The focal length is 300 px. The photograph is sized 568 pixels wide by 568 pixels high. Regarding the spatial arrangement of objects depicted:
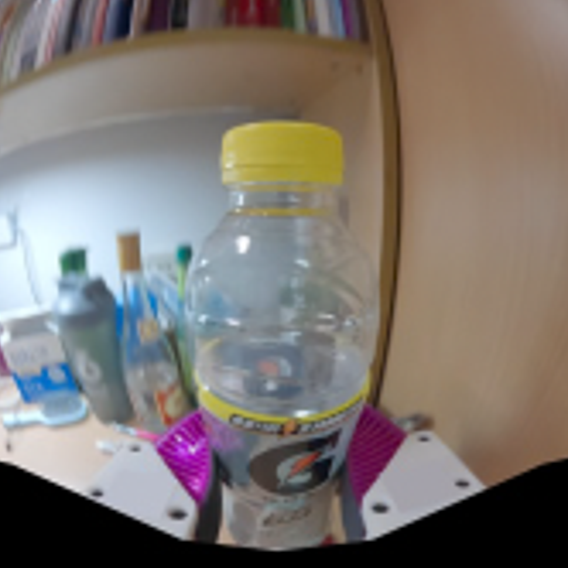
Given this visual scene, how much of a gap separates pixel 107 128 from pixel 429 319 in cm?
66.6

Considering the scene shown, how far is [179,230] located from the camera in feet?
1.950

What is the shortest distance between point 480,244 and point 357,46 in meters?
0.226

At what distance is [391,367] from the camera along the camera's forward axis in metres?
0.312

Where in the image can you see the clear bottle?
(272,326)

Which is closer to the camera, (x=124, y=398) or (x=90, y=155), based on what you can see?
(x=124, y=398)

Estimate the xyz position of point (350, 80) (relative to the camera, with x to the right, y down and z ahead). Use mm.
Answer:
(81, -241, 288)

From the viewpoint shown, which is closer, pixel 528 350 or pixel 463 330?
pixel 528 350

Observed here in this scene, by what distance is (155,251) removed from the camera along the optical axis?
592mm

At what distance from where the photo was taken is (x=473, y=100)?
156 mm

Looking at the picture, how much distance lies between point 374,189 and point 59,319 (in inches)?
15.83

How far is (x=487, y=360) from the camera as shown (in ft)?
0.588

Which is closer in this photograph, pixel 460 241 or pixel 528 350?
pixel 528 350

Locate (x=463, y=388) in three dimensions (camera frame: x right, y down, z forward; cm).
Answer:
(14.9, 8.7, 20.3)

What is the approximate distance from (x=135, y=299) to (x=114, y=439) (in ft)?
0.713

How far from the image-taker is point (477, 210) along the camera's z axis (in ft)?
0.598

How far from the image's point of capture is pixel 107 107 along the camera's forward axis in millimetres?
317

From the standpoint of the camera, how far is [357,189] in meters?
0.318
